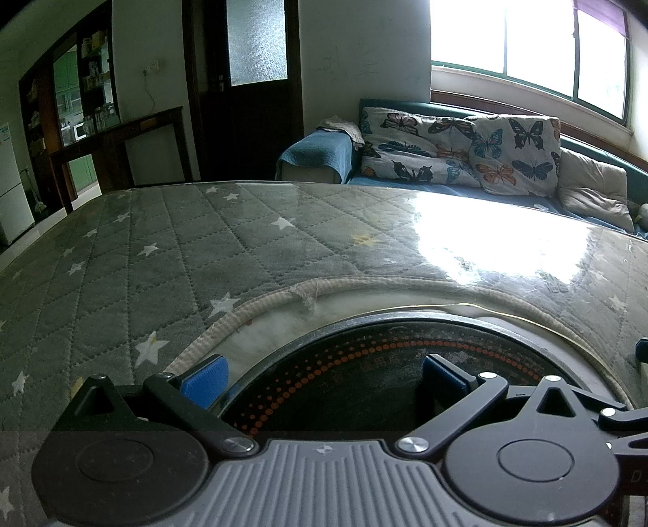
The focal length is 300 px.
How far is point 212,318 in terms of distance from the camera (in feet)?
0.593

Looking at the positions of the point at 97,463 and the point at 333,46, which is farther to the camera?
the point at 333,46

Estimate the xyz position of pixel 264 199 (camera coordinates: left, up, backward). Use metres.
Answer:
(0.071, 0.098, -0.332)

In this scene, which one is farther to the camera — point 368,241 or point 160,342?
point 368,241

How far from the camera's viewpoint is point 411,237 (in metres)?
0.254

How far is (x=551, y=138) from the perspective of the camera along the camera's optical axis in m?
1.097

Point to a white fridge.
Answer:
(10, 183)

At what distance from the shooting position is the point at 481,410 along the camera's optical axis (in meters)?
0.069

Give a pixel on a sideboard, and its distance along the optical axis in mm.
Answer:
(122, 138), 1317 mm

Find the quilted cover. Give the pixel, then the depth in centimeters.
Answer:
(162, 251), 25.1 centimeters

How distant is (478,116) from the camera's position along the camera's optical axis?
1.208 meters

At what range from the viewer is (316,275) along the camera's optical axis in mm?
213

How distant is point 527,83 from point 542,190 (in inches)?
43.72

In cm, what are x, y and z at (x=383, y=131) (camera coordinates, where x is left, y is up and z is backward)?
(-28.0, 76.1, -134.4)

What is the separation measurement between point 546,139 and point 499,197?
48.5 cm

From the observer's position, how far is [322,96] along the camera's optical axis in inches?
59.38

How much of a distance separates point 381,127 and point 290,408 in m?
1.503

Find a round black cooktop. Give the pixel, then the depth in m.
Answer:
[385,365], 0.156 m

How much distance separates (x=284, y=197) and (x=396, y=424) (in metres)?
0.275

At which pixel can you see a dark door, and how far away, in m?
[251, 101], 1.755 m

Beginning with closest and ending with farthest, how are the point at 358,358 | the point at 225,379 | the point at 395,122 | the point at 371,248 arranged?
the point at 225,379
the point at 358,358
the point at 371,248
the point at 395,122

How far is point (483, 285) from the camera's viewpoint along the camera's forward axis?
0.655 feet
